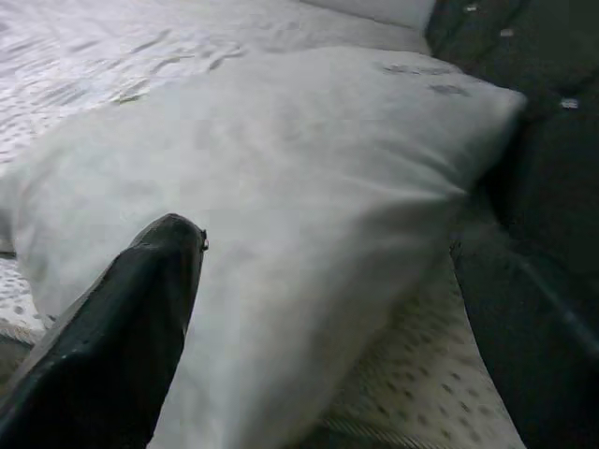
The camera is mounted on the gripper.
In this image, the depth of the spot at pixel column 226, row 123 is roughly 280 mm.
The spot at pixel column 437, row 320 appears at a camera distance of 371 mm.
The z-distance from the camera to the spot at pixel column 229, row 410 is 172 mm.
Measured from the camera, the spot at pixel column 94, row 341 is 55 mm away.
